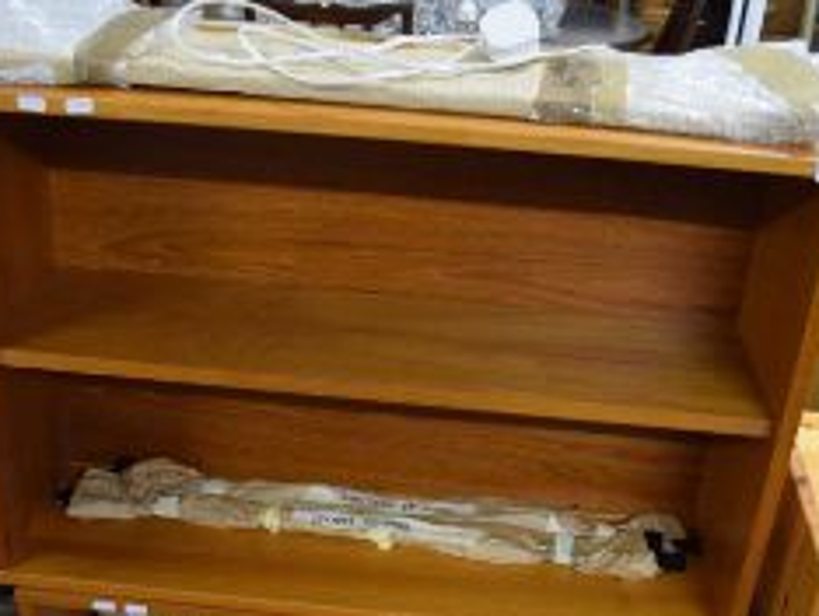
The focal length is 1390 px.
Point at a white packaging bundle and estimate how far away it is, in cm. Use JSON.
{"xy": [383, 516], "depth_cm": 166.3}
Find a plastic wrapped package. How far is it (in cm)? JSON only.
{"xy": [488, 89], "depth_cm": 123.5}
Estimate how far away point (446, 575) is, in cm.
158.5
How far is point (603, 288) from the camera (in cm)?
156.6
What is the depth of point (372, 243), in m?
1.568
